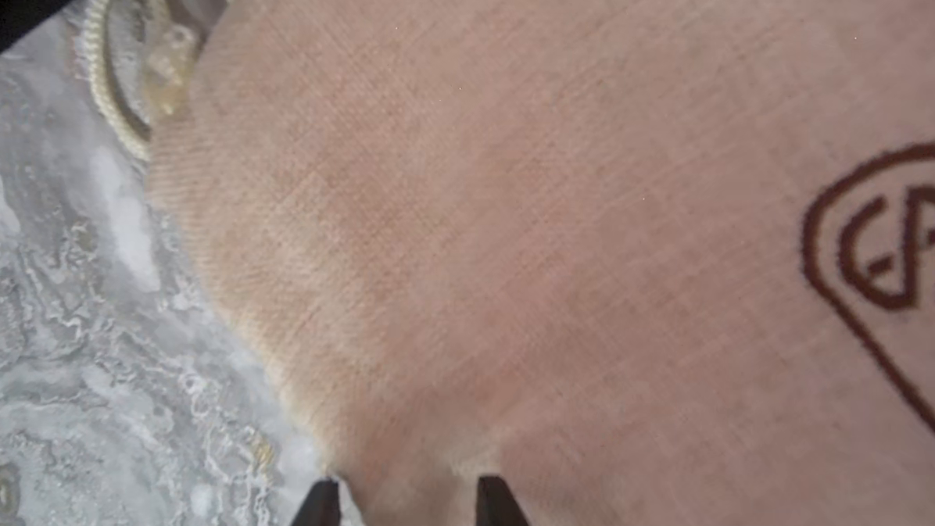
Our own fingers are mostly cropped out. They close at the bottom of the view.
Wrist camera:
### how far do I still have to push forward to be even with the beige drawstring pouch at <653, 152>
0.020 m along the approach axis.

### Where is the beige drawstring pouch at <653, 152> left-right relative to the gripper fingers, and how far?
0.041 m to the right, more or less.

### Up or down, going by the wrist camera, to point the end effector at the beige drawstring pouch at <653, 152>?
Move the hand up.

